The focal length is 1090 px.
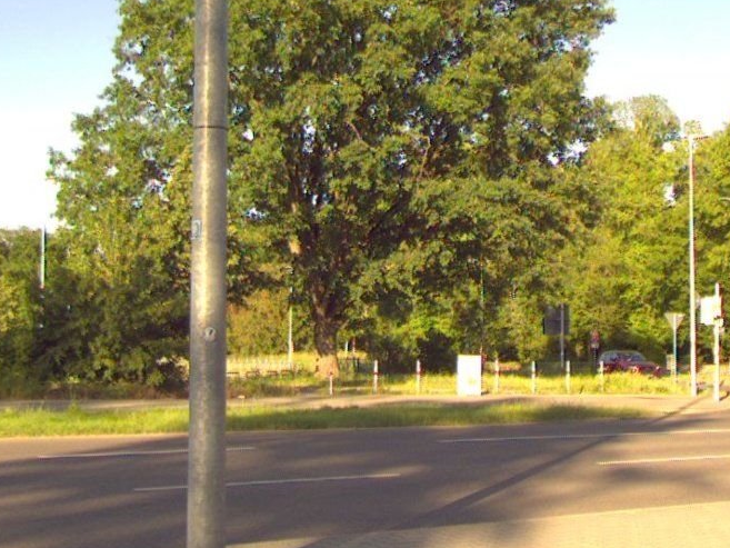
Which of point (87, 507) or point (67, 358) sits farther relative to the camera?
point (67, 358)

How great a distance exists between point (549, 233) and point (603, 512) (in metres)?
37.6

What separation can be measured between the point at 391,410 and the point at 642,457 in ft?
26.7

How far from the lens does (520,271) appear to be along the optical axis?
140ft

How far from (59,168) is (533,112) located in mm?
17132

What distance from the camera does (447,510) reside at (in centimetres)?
877

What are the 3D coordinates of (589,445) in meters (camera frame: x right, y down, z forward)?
(2.96, 2.19, 14.55)

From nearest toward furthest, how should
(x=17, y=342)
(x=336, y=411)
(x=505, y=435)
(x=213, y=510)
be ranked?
(x=213, y=510)
(x=505, y=435)
(x=336, y=411)
(x=17, y=342)

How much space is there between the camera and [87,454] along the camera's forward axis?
41.2 feet

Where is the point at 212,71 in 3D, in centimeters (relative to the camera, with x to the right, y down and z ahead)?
(-77, -97, 551)

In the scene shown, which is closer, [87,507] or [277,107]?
[87,507]

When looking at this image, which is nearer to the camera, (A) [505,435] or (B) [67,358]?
(A) [505,435]

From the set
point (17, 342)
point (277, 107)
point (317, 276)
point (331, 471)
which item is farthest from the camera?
point (317, 276)

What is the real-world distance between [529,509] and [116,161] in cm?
3536

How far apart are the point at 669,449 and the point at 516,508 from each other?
5.81m

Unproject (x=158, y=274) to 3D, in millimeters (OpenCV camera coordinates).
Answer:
(-5565, -4, 29258)

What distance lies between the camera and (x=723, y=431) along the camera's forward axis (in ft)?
55.8

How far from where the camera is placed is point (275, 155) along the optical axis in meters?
37.6

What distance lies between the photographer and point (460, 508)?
8.84 metres

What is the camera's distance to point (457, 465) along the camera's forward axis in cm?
1190

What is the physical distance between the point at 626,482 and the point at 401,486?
227 cm

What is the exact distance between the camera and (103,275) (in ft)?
91.2

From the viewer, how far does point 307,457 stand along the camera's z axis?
12.5 m
